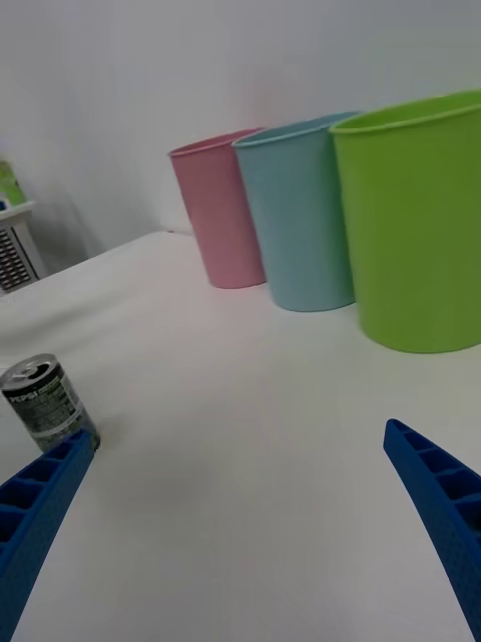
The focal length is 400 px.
Query: What's the range from the camera to the can seen at (49, 402)?
Result: 0.343 m
Query: Is the distance from the camera to the spot at (196, 157) greater than the distance to the spot at (381, 379)?
Result: yes
Query: Is distance camera to the spot at (186, 423) smaller than 0.17 m?
Result: no
Query: When you look at this photo, can you tell me which of the two, the spot at (105, 514) or the spot at (225, 171), is positioned farther away from the camera that took it?
Result: the spot at (225, 171)
